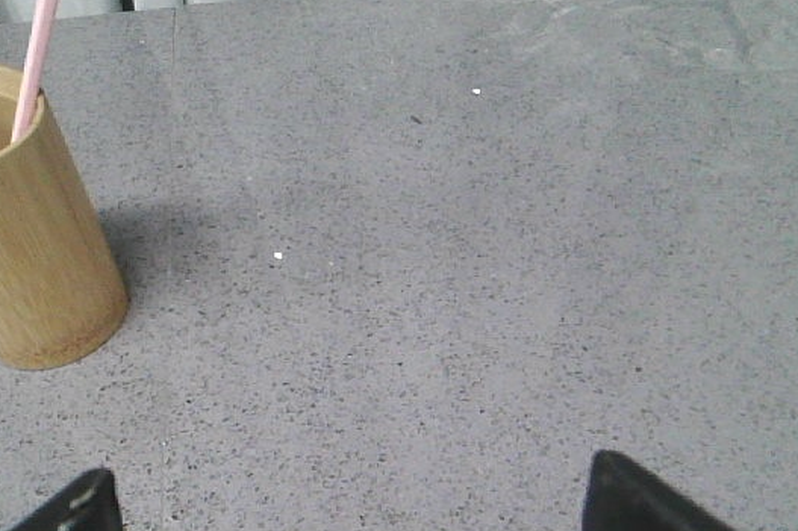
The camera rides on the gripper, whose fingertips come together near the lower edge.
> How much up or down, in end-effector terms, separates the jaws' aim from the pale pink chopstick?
76 mm up
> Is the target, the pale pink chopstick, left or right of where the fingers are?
Left
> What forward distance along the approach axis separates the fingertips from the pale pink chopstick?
About 222 mm
